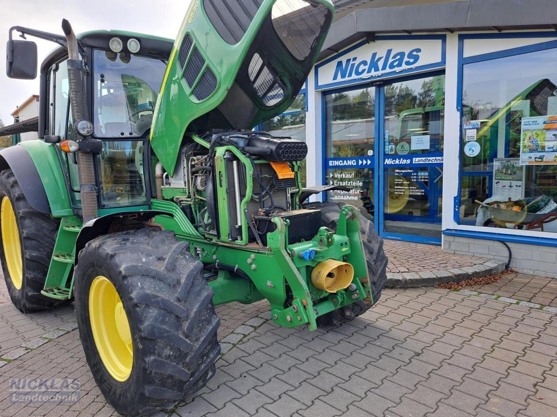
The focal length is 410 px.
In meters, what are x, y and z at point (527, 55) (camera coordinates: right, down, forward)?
(3.16, -1.95, 5.18)

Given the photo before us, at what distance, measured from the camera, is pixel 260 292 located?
3044mm

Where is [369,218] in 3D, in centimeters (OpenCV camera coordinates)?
(162, 18, 728)

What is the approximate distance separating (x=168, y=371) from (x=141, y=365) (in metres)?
0.16

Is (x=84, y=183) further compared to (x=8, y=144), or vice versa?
(x=8, y=144)

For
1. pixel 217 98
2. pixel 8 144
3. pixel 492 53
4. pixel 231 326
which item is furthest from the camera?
pixel 8 144

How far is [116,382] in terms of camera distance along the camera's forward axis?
8.57 ft

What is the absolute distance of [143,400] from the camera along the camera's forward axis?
2.33m

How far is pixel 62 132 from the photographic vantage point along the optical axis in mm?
3976

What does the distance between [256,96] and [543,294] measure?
3.87m

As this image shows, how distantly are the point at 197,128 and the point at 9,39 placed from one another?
1466 millimetres

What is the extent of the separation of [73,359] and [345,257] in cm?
240

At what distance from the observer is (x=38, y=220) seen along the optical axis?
4.09m

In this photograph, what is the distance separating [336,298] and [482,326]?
1730 millimetres

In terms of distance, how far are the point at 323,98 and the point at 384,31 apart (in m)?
1.74

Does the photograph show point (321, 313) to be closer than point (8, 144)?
Yes

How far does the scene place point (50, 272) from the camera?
3870 millimetres

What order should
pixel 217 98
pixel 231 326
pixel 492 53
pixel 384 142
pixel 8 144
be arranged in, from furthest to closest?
pixel 8 144, pixel 384 142, pixel 492 53, pixel 231 326, pixel 217 98

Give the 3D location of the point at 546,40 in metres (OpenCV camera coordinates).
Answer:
(3.25, -2.04, 4.94)

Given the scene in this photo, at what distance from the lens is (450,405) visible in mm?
2665

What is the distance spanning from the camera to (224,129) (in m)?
3.59

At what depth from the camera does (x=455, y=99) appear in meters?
5.79

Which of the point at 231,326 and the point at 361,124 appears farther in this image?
the point at 361,124
